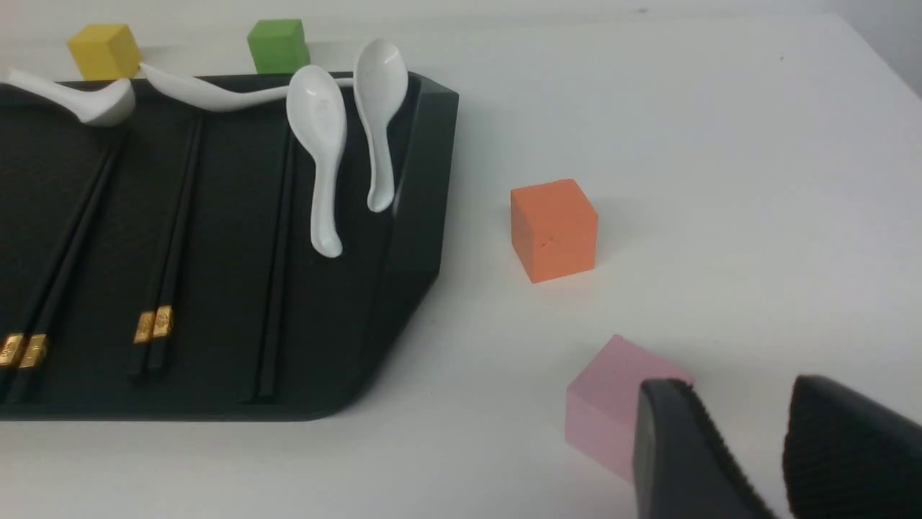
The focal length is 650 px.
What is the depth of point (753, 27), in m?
0.564
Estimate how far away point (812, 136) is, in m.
0.430
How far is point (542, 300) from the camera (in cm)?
33.1
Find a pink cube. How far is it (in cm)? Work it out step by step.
Pixel: (611, 404)
Endpoints: (585, 454), (652, 352)
Size in the image = √((652 − 585)² + (454 − 352)²) = 122 px
Physical size ≈ 4.8 cm
Distance = focal length × physical size / size in the image = 650 × 4.8 / 122 = 25.6 cm
